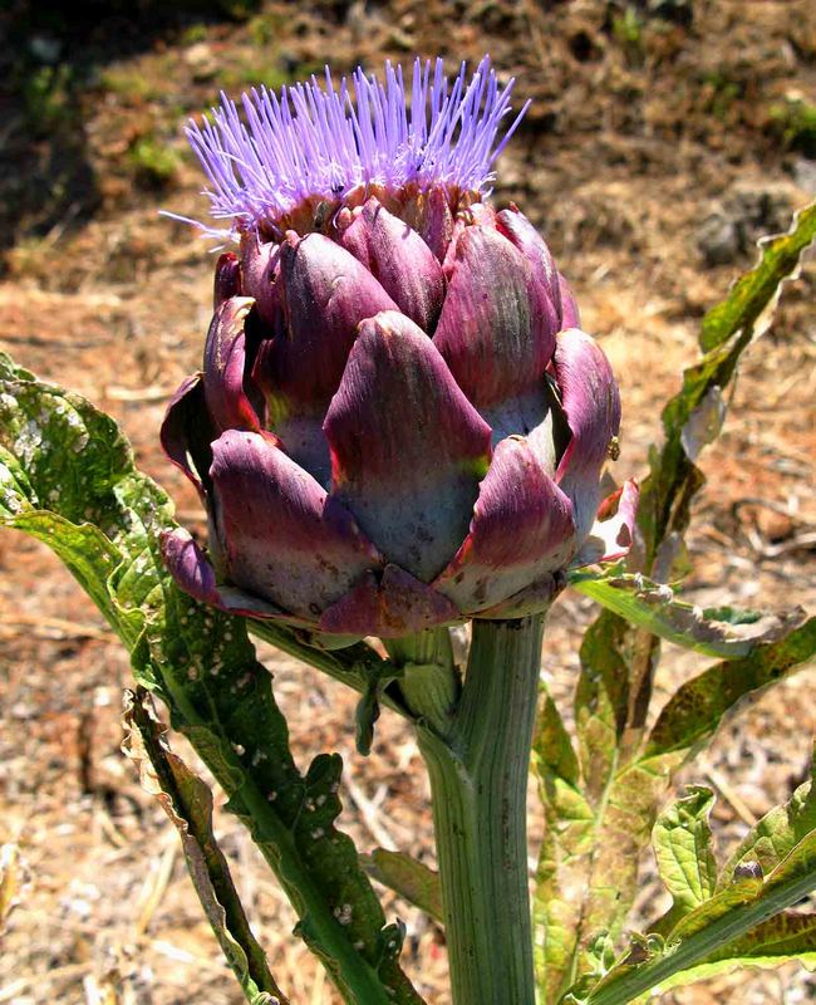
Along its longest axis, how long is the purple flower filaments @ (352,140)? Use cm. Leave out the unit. 7.9
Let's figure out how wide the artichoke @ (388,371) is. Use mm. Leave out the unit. 95
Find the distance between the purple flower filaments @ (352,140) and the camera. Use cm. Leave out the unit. 40.0
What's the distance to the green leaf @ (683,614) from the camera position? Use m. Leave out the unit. 0.414
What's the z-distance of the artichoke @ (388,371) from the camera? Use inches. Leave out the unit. 14.2
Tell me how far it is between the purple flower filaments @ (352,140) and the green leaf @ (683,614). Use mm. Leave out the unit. 140
